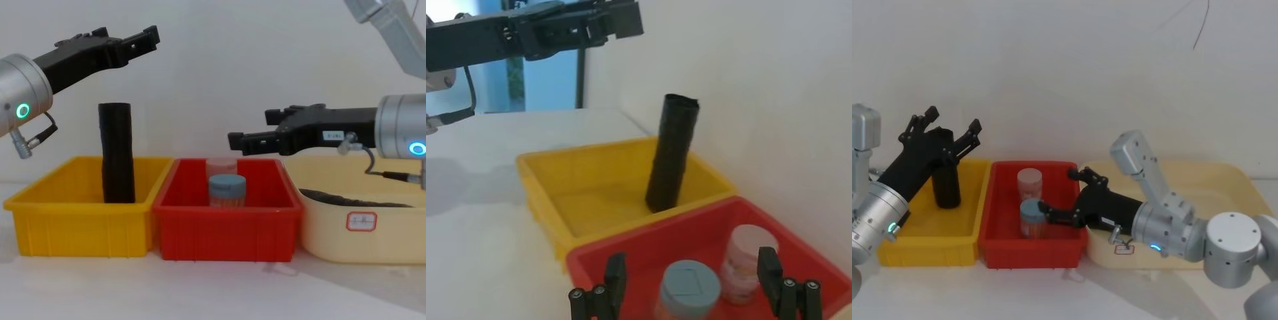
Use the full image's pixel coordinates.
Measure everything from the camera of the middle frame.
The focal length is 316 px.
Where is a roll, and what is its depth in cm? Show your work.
Pixel: (670, 153)
Edge pixels: (656, 152), (686, 157)
Size in pixels = √((686 - 656)² + (157 - 152)²) = 30 px
True size ≈ 3.9 cm
Depth = focal length · true size / size in pixels = 316 · 3.9 / 30 = 41.1 cm
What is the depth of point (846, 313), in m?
0.28
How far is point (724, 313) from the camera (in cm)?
34.0
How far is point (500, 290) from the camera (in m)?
0.32
